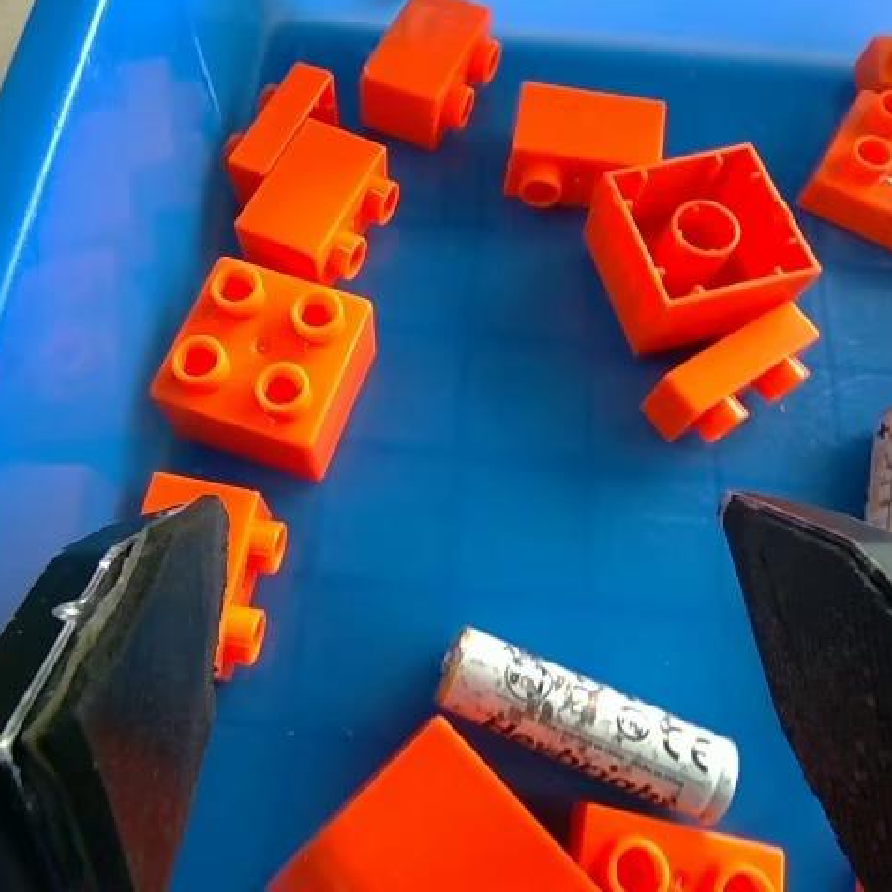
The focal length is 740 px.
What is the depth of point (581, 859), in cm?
11.0
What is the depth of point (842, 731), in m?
0.073
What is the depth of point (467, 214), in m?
0.161
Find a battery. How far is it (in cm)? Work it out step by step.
Position in the image: (572, 718)
Endpoints: (444, 664), (733, 789)
Apparent size = sqrt((733 - 444)^2 + (789 - 664)^2) = 315 px
Real size: about 4.7 cm
Distance from the camera = focal length * real size / apparent size = 740 * 4.7 / 315 = 11.0 cm
